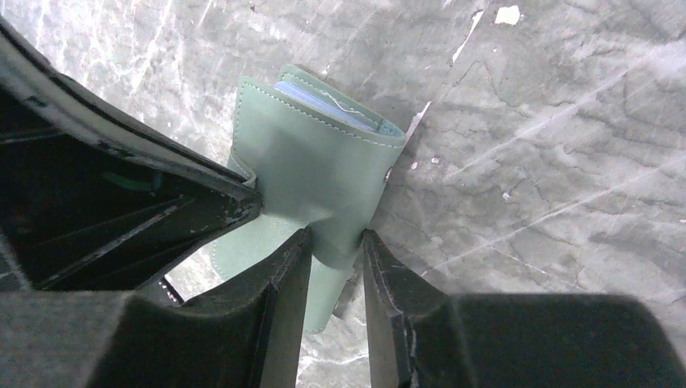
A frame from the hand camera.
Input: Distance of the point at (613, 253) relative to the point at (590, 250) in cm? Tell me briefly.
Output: 0.6 centimetres or so.
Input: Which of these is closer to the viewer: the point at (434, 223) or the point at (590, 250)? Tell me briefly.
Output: Pretty sure it's the point at (590, 250).
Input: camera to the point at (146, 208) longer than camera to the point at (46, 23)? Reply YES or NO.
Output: NO.
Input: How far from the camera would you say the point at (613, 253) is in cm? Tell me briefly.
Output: It's about 11.0 centimetres away.
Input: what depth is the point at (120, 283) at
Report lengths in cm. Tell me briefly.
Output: Roughly 11.3 centimetres from the viewpoint.
